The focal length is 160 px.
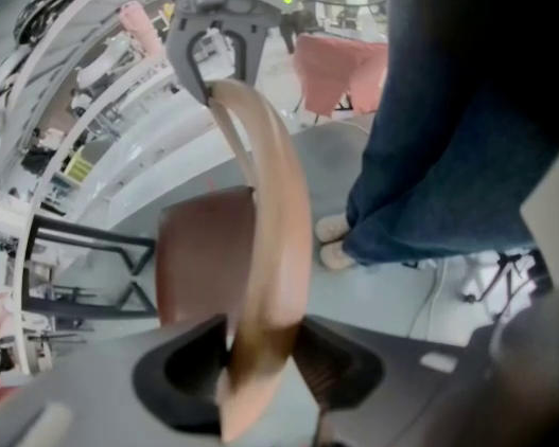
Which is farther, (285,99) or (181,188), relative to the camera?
(285,99)

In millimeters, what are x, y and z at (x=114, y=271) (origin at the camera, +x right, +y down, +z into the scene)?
(-1300, 365, 830)

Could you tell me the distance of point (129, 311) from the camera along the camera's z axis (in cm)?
52.1

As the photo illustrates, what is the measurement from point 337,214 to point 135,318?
118.5 cm

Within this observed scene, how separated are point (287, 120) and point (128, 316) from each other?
1.96 meters

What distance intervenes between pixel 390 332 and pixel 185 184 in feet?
4.75

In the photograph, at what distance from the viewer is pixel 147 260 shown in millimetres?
818

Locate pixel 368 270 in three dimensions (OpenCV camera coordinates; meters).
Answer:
(0.417, 0.211, 0.685)

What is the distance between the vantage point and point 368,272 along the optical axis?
68.1 centimetres

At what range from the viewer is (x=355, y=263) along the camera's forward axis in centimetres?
70.7

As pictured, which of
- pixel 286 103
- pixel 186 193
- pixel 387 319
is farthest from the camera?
pixel 286 103

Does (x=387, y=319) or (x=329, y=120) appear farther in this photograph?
(x=329, y=120)

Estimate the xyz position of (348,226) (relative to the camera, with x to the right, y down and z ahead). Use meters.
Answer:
(0.307, 0.009, 0.696)

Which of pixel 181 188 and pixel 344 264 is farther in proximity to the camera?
pixel 181 188

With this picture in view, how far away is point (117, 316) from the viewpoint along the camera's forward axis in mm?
436

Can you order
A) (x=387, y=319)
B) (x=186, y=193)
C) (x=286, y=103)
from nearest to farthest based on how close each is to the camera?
(x=387, y=319)
(x=186, y=193)
(x=286, y=103)

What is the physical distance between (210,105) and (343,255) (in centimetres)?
69.2

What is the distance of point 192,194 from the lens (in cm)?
94.9

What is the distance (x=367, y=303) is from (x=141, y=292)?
1.27 metres

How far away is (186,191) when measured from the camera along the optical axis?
96.7 centimetres

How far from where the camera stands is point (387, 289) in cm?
63.5

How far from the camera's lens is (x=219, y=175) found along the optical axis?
0.97 meters

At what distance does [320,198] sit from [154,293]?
1.14 meters
